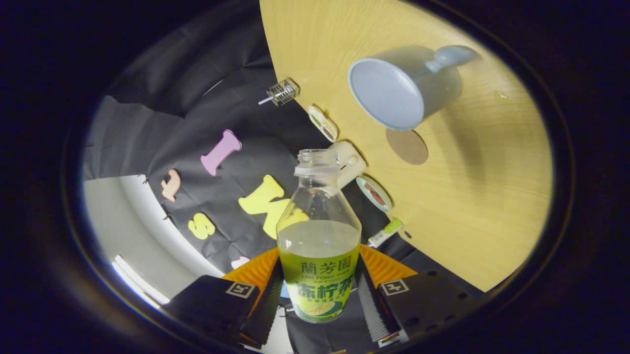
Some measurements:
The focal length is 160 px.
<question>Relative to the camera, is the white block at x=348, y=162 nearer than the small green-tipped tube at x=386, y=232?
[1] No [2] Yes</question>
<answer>2</answer>
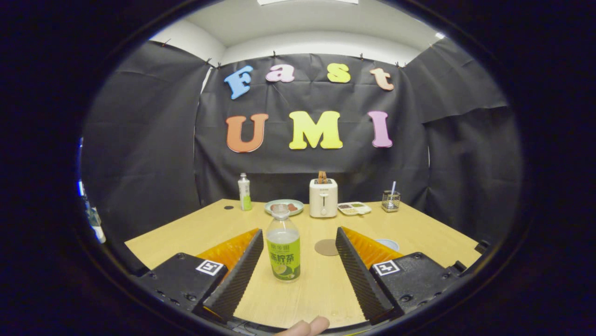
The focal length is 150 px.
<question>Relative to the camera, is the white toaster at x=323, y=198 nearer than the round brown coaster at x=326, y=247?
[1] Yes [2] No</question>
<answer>2</answer>
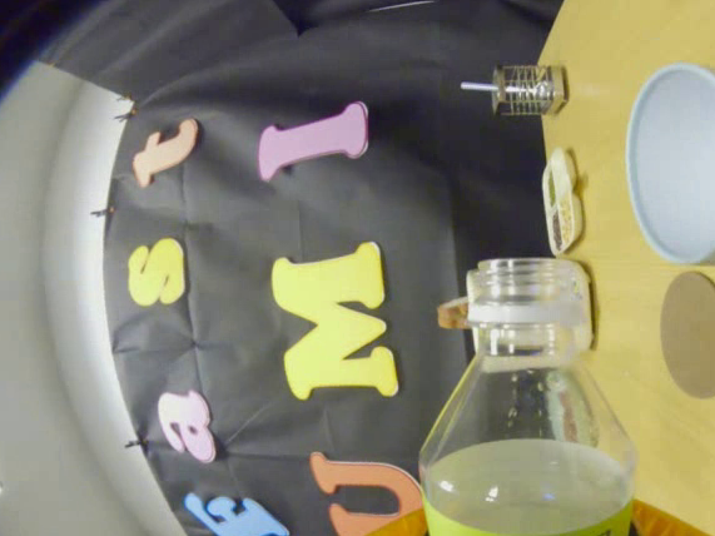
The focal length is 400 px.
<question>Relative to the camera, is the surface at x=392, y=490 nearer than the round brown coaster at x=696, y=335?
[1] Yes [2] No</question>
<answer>2</answer>
